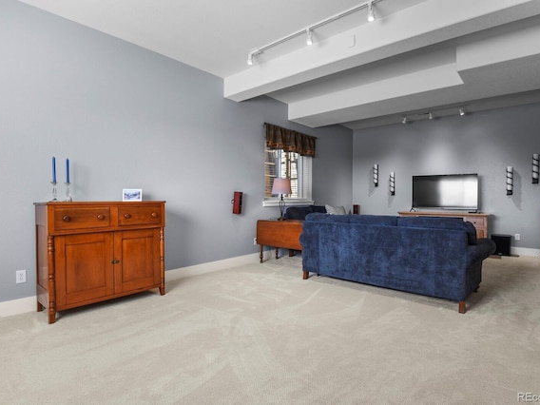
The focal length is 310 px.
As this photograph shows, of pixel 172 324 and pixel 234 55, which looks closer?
pixel 172 324

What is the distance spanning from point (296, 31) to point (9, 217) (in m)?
3.15

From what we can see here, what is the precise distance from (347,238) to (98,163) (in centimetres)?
271

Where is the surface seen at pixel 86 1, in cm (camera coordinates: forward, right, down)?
(273, -158, -173)

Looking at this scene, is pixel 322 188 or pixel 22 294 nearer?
pixel 22 294

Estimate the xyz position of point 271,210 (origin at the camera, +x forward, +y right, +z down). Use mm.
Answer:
(5305, 26, 136)

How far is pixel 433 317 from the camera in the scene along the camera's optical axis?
2.60 meters

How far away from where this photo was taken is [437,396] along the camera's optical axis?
1.55 m

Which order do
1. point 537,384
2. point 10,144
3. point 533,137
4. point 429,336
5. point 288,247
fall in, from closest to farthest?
point 537,384 → point 429,336 → point 10,144 → point 288,247 → point 533,137

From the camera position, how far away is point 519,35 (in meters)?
3.14

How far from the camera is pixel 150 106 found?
143 inches

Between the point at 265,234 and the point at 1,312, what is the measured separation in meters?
3.09

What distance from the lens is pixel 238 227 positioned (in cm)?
472

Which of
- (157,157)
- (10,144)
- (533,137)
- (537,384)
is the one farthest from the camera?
(533,137)

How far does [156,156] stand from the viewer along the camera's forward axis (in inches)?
146

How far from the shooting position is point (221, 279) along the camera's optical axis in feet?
12.7

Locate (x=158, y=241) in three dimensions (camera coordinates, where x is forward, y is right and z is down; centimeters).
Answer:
(323, -114, 40)

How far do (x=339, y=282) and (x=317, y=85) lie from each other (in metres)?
2.92

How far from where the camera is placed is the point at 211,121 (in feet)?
14.1

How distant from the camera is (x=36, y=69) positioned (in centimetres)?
284

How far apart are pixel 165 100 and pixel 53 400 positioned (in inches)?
123

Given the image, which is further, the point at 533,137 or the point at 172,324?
the point at 533,137

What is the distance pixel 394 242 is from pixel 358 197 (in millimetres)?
4523
